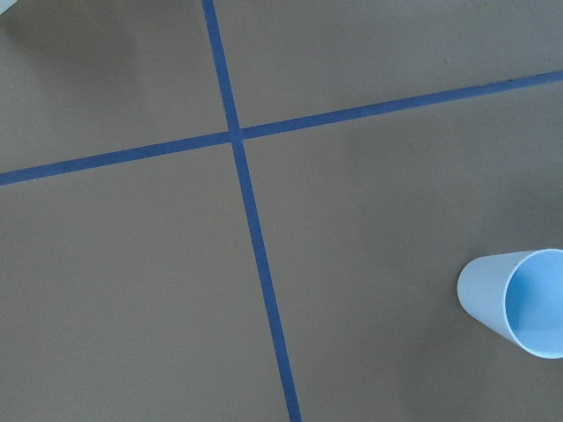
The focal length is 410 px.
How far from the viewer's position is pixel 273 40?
0.36 m

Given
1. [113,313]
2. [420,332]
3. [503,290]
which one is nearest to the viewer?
[503,290]

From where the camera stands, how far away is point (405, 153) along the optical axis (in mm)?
370

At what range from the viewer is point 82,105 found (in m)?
0.34

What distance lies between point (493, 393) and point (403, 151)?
232 mm

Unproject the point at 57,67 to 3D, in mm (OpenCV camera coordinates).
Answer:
(-190, -124, 345)

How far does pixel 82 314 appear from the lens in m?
0.34

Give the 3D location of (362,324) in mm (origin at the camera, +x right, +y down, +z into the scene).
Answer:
(71, 98, 358)

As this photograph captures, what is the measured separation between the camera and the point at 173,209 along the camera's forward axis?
34.8cm

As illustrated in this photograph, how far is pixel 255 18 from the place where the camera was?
1.193 feet

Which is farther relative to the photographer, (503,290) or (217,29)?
(217,29)

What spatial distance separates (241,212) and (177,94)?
11.6 cm

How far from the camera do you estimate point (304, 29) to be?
1.205ft

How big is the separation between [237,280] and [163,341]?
0.08 meters

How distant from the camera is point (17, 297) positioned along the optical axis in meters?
0.33

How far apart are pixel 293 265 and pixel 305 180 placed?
0.07 m

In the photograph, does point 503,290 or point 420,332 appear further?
point 420,332

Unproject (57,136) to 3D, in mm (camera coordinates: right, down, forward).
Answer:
(-188, -64, 342)

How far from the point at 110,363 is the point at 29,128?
206 millimetres

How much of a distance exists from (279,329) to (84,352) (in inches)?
6.35

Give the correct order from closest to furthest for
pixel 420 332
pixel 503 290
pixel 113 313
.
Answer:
pixel 503 290, pixel 113 313, pixel 420 332

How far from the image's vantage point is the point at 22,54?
0.34 metres
